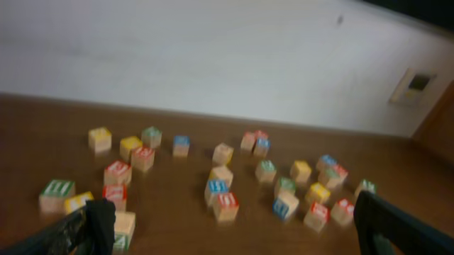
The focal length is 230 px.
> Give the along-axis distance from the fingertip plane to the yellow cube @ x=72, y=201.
About 152 millimeters
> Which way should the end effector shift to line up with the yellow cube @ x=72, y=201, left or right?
Left
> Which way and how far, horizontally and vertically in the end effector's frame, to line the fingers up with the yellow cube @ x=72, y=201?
Left by 201 millimeters, down by 143 millimeters
